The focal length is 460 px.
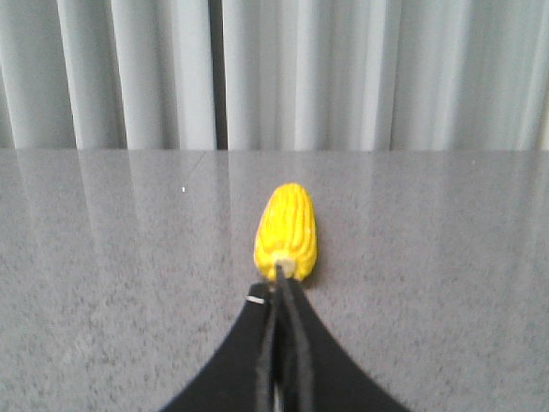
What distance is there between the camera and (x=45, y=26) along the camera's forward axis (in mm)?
738

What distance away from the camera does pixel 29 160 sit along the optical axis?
717mm

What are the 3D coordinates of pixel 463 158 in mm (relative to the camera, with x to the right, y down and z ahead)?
(296, -74, 729)

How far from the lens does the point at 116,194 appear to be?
1.886ft

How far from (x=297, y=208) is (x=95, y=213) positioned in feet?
0.80

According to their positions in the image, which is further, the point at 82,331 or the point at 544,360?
the point at 82,331

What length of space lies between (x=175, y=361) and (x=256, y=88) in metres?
0.54

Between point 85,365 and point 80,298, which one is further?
point 80,298

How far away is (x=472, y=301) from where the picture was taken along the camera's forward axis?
35.2 centimetres

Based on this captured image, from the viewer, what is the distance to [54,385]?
273 millimetres

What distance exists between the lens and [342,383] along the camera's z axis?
72mm

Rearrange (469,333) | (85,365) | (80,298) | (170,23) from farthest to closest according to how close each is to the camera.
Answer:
1. (170,23)
2. (80,298)
3. (469,333)
4. (85,365)

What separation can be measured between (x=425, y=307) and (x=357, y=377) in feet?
0.96

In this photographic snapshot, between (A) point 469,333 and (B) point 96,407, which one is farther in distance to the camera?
(A) point 469,333

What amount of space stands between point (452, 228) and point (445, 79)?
343mm

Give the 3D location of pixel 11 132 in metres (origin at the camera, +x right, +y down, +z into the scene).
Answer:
(-0.454, -0.127, 0.794)

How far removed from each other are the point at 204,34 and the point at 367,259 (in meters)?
0.49

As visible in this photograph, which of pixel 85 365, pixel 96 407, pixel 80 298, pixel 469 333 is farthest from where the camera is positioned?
pixel 80 298

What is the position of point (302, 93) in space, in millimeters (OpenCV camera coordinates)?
(44, -179, 725)

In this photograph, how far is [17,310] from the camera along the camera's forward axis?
341 mm

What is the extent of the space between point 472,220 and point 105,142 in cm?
60.9

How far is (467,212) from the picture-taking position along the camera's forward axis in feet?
1.70

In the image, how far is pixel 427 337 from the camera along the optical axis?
313 mm
